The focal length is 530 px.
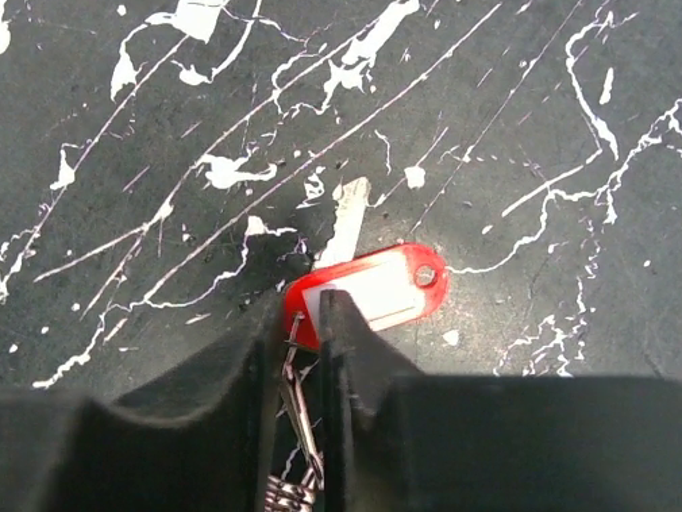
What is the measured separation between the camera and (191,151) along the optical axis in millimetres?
153

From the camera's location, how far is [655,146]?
0.524ft

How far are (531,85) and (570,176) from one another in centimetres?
2.9

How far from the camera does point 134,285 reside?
15.3cm

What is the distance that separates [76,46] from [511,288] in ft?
0.48

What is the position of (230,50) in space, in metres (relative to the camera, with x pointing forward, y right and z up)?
(0.153, -0.032, 0.060)

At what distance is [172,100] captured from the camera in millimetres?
152

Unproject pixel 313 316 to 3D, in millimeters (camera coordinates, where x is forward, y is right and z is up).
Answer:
(153, -8, -17)

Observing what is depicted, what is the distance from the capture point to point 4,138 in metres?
0.15

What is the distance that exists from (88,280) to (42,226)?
0.02 m

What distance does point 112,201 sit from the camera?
0.15m

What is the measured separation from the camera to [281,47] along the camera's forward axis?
0.503 feet

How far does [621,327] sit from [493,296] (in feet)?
0.13

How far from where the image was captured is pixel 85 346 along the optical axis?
15.3cm

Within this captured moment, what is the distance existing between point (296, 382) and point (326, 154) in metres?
0.07

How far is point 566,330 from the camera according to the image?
160mm

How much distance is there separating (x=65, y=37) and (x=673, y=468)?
0.565 feet

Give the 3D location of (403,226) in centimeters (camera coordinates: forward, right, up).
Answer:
(15.7, 1.8, 0.9)
